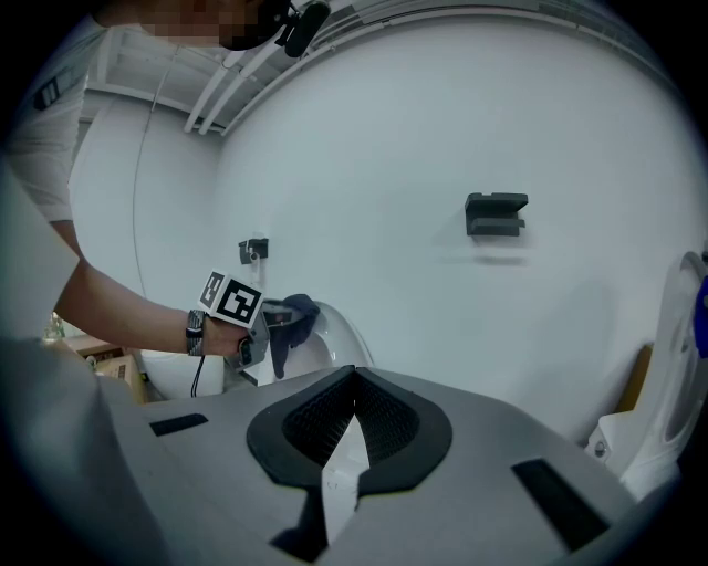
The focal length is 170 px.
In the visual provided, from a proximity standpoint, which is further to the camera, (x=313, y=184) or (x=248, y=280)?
(x=248, y=280)

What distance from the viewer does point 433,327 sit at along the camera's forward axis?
0.51 m

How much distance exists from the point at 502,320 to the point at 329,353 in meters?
0.51

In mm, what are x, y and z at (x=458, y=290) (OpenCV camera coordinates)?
(313, 17, 469)

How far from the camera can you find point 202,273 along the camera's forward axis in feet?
4.50

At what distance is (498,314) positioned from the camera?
0.42 meters

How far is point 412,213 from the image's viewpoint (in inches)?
20.35

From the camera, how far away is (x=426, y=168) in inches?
18.88

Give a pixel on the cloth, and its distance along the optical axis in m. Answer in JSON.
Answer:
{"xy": [291, 317], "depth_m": 0.297}

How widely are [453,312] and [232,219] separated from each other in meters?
1.51

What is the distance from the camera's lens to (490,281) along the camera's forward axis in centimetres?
42.4

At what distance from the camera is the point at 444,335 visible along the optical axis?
493 mm

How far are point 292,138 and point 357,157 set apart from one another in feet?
1.73

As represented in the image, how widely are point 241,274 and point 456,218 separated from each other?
1.24 meters

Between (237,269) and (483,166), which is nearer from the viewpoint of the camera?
(483,166)

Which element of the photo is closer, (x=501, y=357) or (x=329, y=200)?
(x=501, y=357)

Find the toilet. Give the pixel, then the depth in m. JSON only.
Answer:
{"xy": [337, 339], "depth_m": 0.334}

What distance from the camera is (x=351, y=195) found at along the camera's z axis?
2.007ft

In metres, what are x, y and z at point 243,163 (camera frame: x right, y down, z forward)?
(-0.899, -0.970, 1.010)
